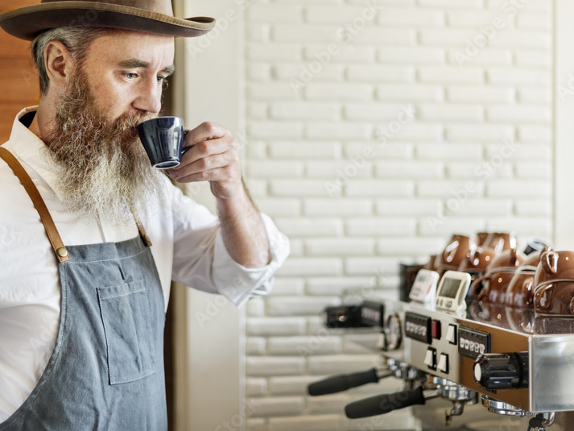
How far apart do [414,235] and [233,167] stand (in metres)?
1.37

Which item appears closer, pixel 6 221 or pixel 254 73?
pixel 6 221

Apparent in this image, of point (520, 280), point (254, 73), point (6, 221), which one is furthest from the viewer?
point (254, 73)

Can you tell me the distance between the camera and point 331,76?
2.60 m

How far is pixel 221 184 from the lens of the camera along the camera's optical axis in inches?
59.7

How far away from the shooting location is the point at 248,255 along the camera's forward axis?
1.66m

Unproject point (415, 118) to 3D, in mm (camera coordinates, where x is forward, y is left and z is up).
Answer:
(2685, -485, 367)

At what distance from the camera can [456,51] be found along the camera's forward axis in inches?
106

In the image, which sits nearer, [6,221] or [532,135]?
[6,221]

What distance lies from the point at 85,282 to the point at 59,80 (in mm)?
419

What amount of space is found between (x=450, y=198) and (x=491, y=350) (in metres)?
1.42

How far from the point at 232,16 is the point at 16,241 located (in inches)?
55.7

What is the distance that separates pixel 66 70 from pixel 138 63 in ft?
0.51

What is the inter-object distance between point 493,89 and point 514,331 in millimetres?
1633

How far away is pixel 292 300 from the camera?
2611 mm

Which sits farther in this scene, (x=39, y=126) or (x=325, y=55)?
(x=325, y=55)

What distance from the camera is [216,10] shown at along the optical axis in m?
2.46

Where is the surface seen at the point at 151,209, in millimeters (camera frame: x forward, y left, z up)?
(1629, 310, 15)

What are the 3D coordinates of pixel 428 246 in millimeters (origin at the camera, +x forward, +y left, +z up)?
(2721, -539, -116)

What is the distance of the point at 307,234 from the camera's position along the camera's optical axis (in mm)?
2618

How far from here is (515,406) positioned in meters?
1.31

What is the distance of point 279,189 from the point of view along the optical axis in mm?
2594

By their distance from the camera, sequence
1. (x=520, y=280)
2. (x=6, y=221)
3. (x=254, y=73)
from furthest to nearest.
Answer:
(x=254, y=73) → (x=520, y=280) → (x=6, y=221)
